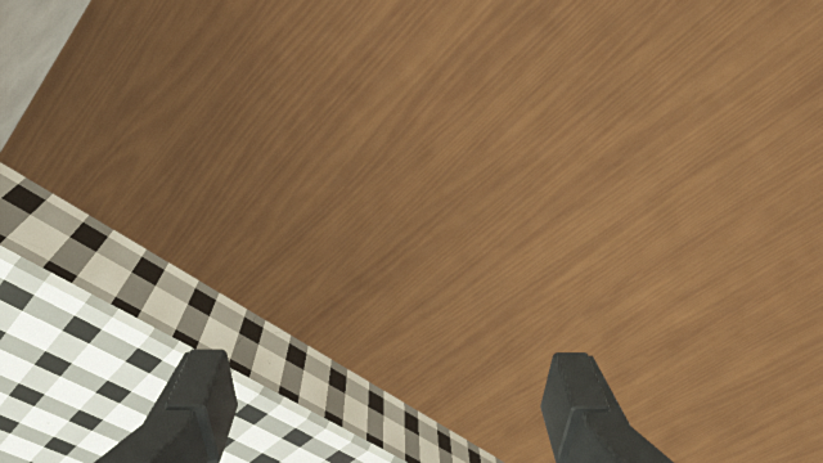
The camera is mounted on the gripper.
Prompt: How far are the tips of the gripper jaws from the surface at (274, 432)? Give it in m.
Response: 0.066 metres.

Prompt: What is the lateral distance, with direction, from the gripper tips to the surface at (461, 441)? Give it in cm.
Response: 2.8 centimetres right.

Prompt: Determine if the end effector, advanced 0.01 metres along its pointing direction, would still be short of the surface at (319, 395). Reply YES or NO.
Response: YES.

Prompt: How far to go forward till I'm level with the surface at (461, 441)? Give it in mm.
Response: 48 millimetres.

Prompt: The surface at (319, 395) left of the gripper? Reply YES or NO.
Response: YES.

